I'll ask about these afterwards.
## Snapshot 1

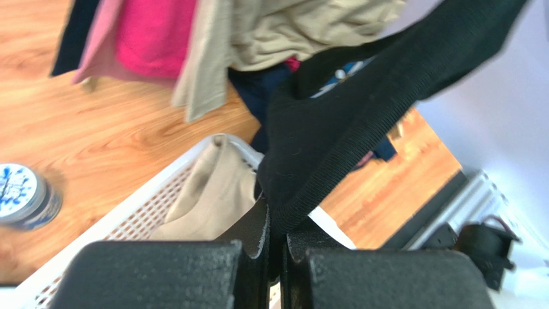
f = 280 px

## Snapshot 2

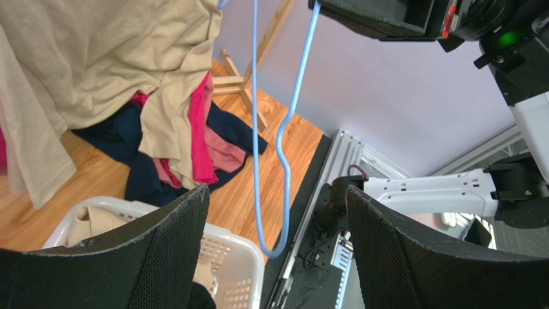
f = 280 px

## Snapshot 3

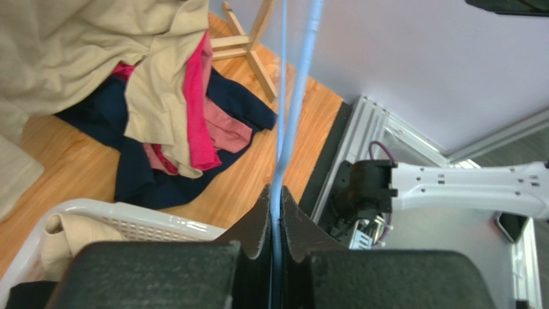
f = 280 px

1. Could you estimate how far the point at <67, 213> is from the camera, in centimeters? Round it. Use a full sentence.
The distance from the camera to the point at <67, 213> is 29 cm.
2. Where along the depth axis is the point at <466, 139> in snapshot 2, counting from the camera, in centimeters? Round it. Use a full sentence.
Measured from the camera, the point at <466, 139> in snapshot 2 is 69 cm away.
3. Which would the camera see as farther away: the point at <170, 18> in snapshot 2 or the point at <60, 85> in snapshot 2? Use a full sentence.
Given the point at <170, 18> in snapshot 2 and the point at <60, 85> in snapshot 2, the farther one from the lens is the point at <170, 18> in snapshot 2.
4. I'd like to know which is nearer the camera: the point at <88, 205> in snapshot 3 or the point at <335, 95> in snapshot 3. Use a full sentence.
From the camera's viewpoint, the closer of the point at <88, 205> in snapshot 3 and the point at <335, 95> in snapshot 3 is the point at <88, 205> in snapshot 3.
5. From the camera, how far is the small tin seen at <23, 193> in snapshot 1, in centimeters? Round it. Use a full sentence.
The scene depth at the small tin seen at <23, 193> in snapshot 1 is 30 cm.
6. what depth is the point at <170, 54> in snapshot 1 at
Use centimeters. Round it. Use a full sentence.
The distance from the camera to the point at <170, 54> in snapshot 1 is 31 cm.
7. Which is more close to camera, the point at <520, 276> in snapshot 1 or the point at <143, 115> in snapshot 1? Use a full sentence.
Looking at the point at <520, 276> in snapshot 1 and the point at <143, 115> in snapshot 1, the camera sits closer to the point at <520, 276> in snapshot 1.
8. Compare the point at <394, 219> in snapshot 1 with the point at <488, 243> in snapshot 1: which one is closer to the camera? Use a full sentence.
Of the two, the point at <394, 219> in snapshot 1 and the point at <488, 243> in snapshot 1, the one nearest the camera is the point at <488, 243> in snapshot 1.
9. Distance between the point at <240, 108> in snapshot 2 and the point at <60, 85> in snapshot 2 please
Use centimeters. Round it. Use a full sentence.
A straight line from the point at <240, 108> in snapshot 2 to the point at <60, 85> in snapshot 2 would be 42 cm long.
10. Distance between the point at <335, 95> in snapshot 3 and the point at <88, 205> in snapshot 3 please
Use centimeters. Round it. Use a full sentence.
The Euclidean distance from the point at <335, 95> in snapshot 3 to the point at <88, 205> in snapshot 3 measures 55 cm.
